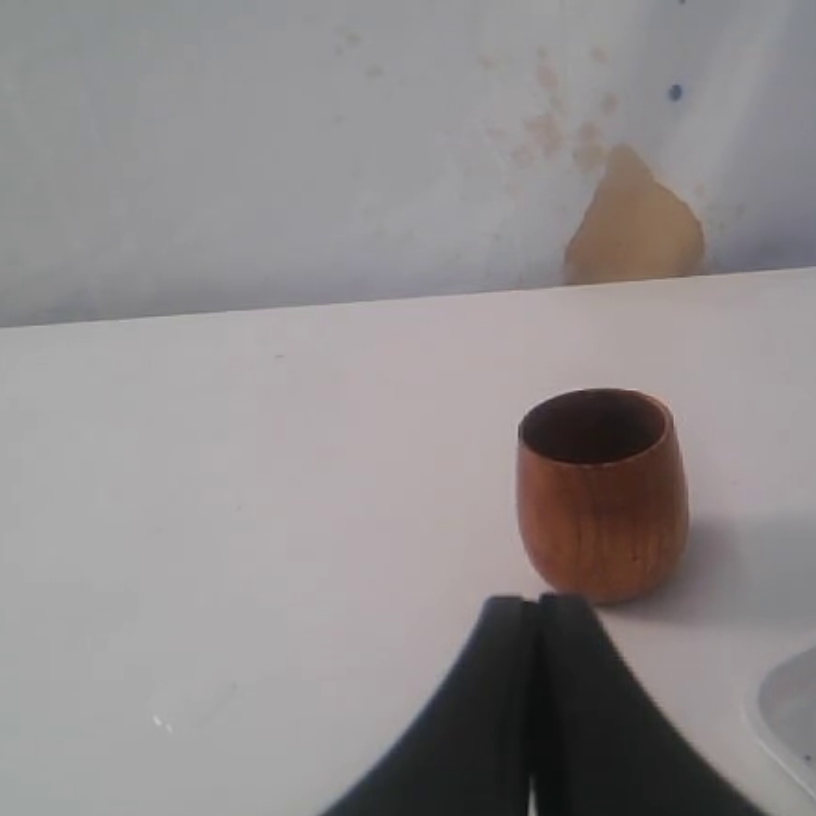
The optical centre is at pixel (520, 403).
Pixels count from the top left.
Input: Measured from the camera, what are the coordinates of the brown wooden cup along x right, y down, z forward? Please use m.
Output: (0.032, 0.034, 0.359)
